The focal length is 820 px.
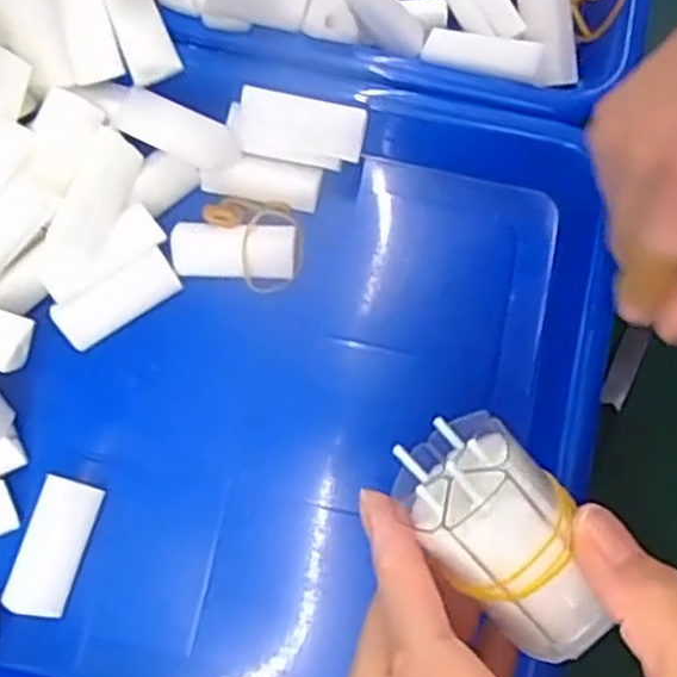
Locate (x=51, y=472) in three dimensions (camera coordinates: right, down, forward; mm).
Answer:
(-104, 49, 305)

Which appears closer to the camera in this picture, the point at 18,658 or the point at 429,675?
the point at 429,675

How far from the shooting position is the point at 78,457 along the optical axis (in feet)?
1.009

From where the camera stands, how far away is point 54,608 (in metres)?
0.289

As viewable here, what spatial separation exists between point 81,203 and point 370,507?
15.6 centimetres

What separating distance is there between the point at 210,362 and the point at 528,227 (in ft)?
0.442

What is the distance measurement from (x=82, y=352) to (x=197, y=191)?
0.075 m

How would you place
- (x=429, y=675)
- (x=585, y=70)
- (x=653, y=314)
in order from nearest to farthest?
(x=429, y=675) < (x=653, y=314) < (x=585, y=70)

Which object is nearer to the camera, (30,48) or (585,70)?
(30,48)

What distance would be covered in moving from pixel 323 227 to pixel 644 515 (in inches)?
6.34

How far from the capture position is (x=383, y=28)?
0.308 meters

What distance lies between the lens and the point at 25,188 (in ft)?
0.958

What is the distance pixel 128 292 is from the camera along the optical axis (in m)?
0.310

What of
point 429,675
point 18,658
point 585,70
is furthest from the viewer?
point 585,70

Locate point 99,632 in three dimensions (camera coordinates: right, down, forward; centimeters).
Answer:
(-8.4, 10.3, 29.5)

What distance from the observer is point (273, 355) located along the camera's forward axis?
319 millimetres

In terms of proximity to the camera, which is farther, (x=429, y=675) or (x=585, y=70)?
(x=585, y=70)

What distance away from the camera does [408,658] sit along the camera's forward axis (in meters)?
0.202

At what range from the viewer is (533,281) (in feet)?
1.048

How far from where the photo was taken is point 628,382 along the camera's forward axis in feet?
0.993

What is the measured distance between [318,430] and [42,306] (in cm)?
11.1

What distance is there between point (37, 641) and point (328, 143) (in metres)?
0.203

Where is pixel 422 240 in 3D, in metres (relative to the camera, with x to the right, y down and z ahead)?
(0.033, -0.038, 0.317)
